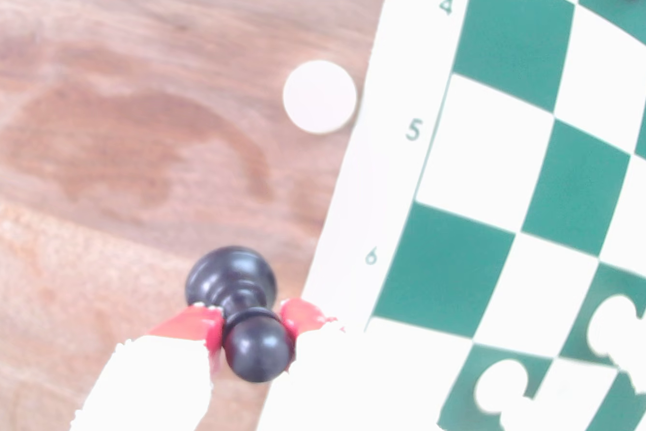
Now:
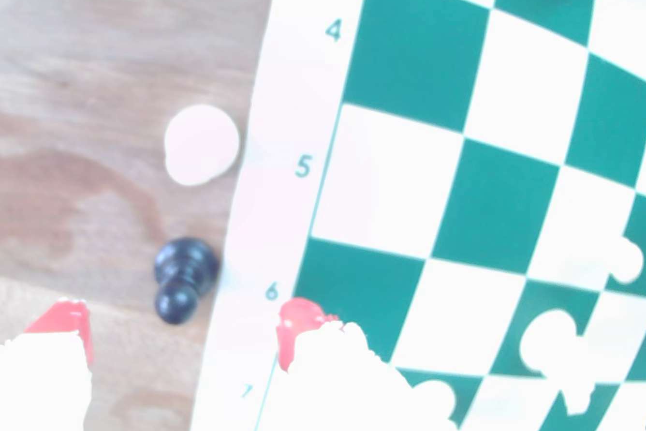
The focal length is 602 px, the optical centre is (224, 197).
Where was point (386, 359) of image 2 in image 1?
[470, 333]
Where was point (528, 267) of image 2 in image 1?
[601, 250]
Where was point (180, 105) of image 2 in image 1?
[300, 58]
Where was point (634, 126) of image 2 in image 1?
out of view
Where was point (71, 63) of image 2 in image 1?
[192, 6]
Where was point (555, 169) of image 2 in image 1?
[627, 157]
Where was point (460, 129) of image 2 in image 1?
[551, 110]
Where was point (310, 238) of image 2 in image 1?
[414, 203]
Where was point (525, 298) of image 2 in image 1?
[596, 281]
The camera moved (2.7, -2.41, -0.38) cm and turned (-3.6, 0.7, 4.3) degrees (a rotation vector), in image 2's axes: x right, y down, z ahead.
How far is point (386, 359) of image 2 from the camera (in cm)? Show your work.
Same point in image 1: (470, 333)
Lens distortion: too large to triangulate
Estimated depth ≈ 17.9 cm
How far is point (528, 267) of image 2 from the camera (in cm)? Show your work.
Same point in image 1: (601, 250)
Lens distortion: too large to triangulate
Estimated depth ≈ 16.8 cm
